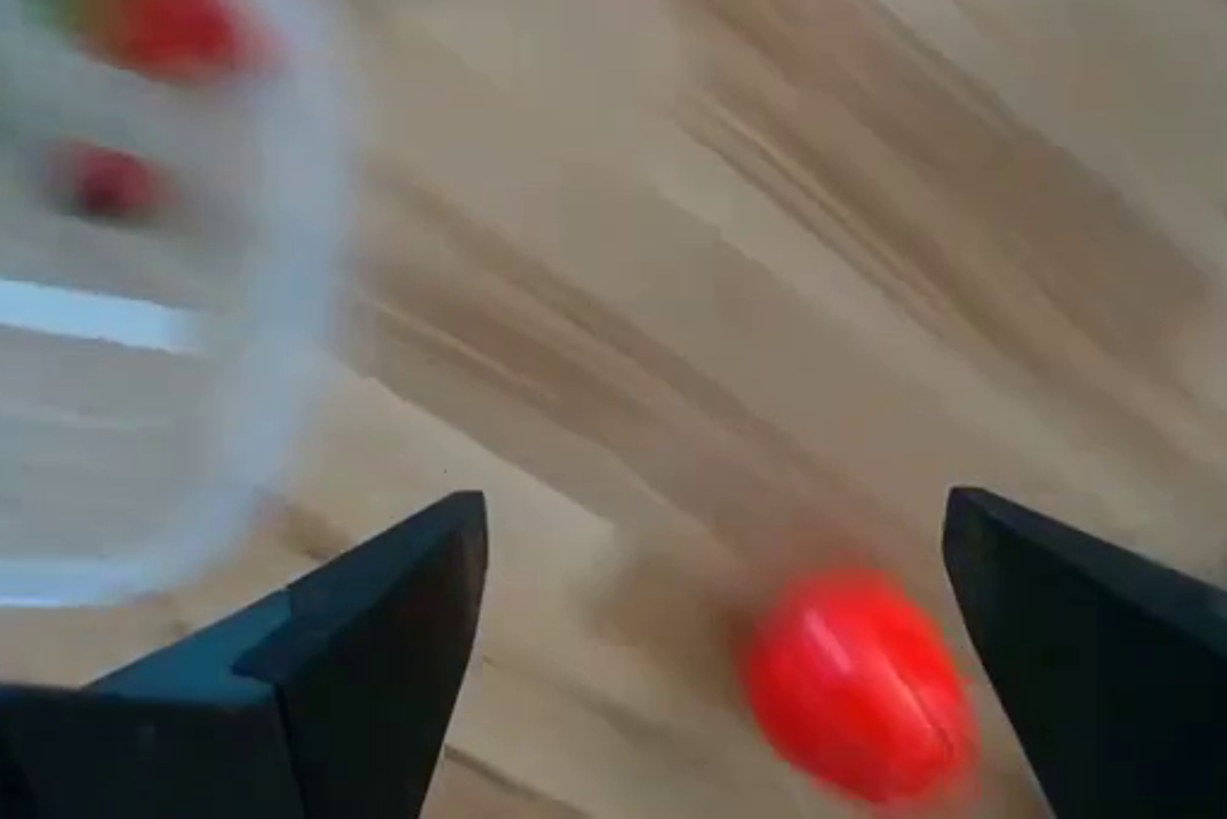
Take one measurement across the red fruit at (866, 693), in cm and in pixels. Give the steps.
Real size ≈ 5.7 cm
Opposite edges: (797, 767), (934, 622)
Size in pixels = √((934 - 797)² + (767 - 622)²) = 199 px
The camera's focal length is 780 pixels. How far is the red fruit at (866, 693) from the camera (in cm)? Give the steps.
Depth = focal length · real size / size in pixels = 780 · 5.7 / 199 = 22.3 cm
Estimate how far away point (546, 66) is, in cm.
20.7
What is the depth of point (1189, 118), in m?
0.226
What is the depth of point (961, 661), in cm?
25.5
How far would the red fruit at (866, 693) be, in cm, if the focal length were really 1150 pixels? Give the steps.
Depth = focal length · real size / size in pixels = 1150 · 5.7 / 199 = 32.9 cm
